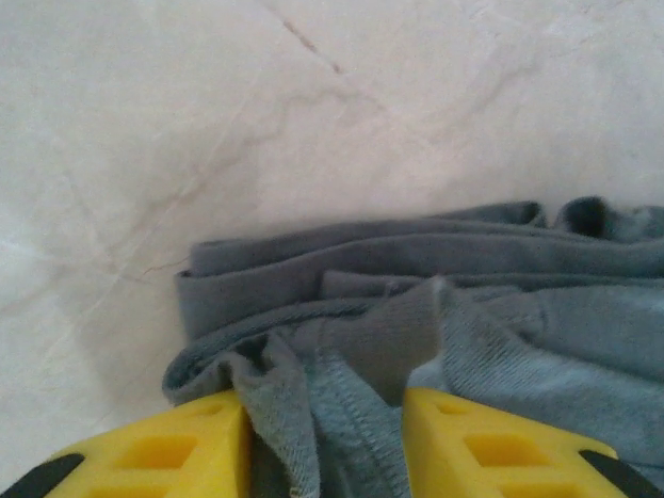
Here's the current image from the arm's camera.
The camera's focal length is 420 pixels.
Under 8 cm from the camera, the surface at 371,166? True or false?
False
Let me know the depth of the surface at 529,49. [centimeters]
11.7
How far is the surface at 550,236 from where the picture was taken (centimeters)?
10.3
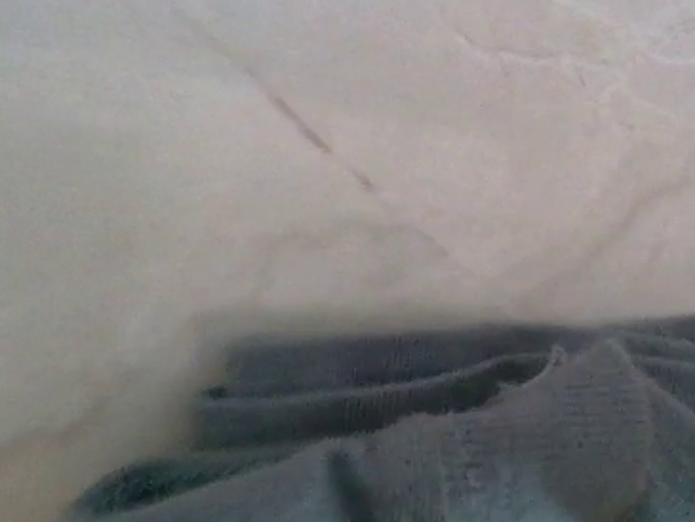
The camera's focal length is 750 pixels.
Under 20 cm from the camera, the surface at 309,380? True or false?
True
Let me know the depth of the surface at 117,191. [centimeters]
8.8
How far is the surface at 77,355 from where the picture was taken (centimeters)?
8.7
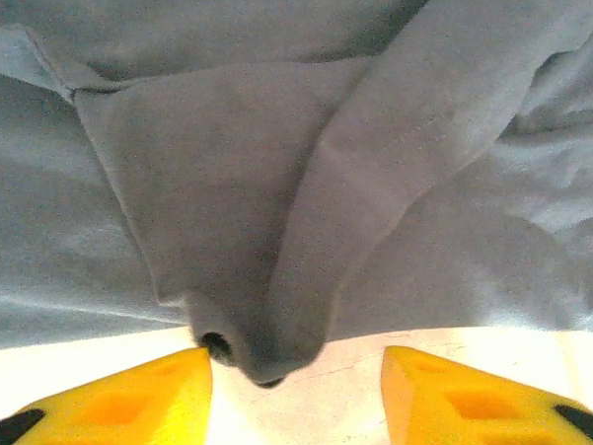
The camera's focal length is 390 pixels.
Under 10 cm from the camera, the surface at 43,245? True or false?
False
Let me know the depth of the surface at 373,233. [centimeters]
13.6
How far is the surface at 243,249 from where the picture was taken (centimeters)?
14.3
